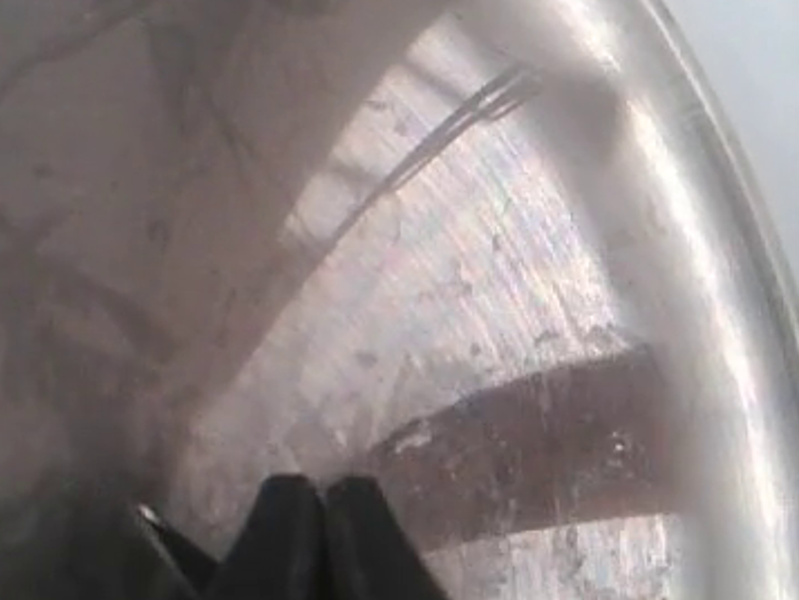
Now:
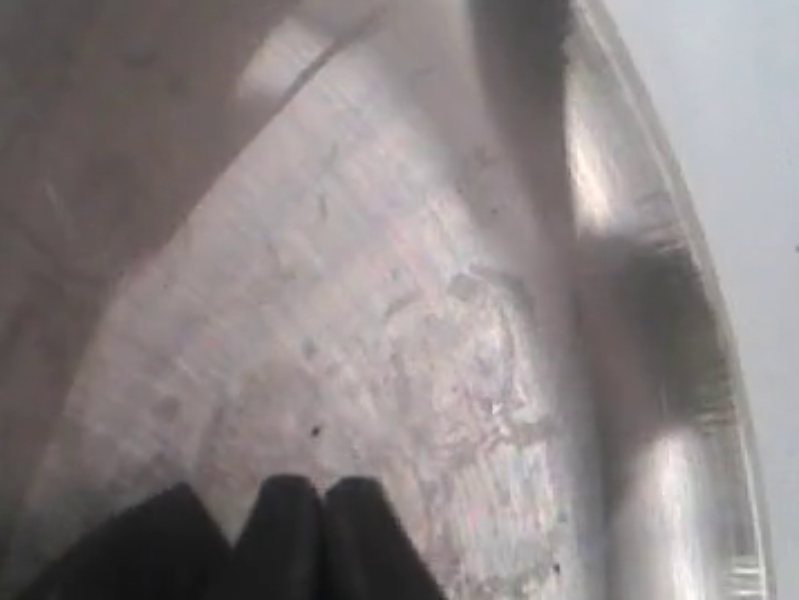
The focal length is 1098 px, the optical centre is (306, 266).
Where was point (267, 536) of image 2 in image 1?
on the gripper
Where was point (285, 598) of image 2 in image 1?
on the gripper
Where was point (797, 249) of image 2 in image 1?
out of view
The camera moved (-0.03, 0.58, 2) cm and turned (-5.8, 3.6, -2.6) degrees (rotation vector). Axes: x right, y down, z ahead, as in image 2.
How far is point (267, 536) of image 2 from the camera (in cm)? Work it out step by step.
In image 1: it moves with the camera, so can't triangulate
Estimated depth ≈ 10.0 cm
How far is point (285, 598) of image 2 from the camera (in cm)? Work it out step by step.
In image 1: it moves with the camera, so can't triangulate
Estimated depth ≈ 8.9 cm
